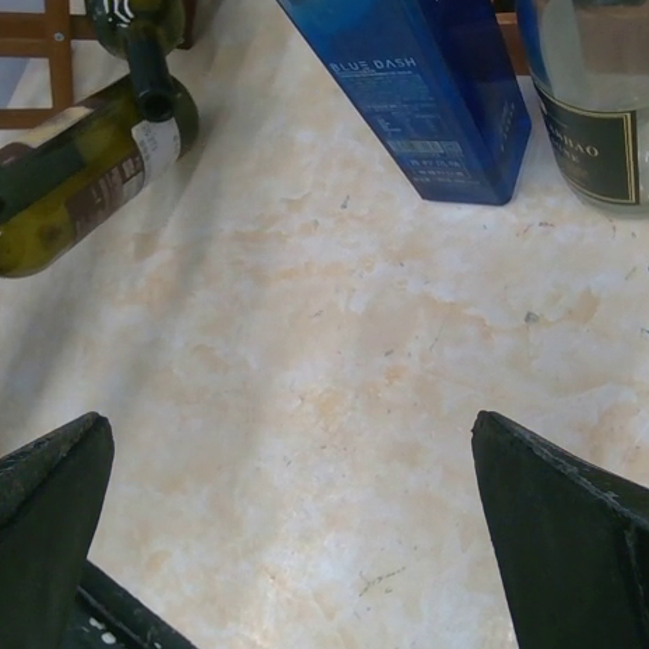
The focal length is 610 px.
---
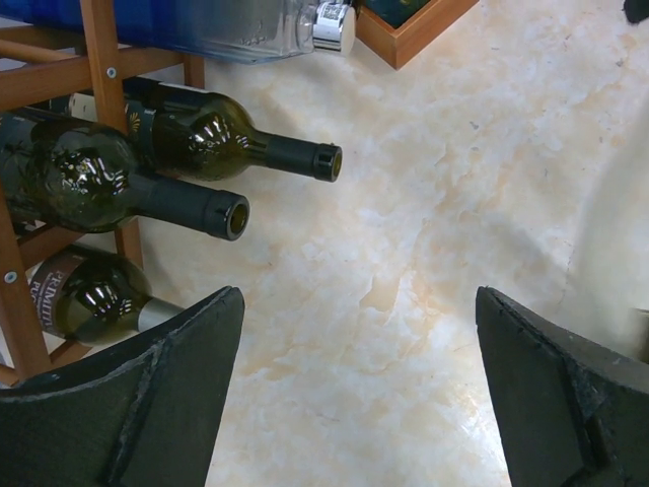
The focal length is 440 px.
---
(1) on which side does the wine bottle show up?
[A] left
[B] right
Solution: [A] left
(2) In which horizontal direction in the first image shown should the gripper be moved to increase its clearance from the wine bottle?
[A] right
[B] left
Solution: [A] right
